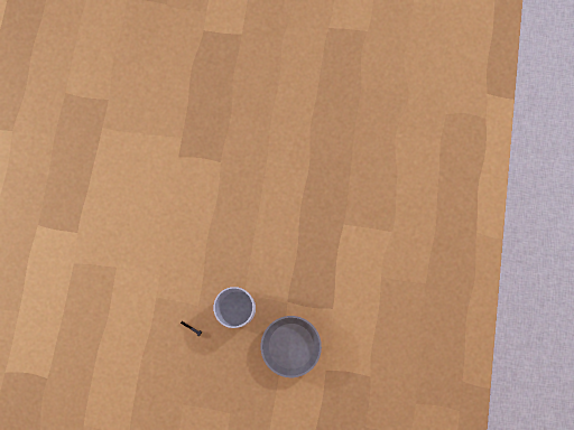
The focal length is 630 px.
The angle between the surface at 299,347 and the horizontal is 0°.
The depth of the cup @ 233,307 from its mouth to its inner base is 4 cm.
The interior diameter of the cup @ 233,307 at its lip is 4 cm.
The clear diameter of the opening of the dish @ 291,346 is 7 cm.
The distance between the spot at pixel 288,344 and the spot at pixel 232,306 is 8 cm.
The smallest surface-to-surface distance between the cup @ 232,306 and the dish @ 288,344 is 2 cm.
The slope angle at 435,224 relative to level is 0°.
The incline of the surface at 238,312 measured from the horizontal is 0°.
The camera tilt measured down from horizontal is 79°.
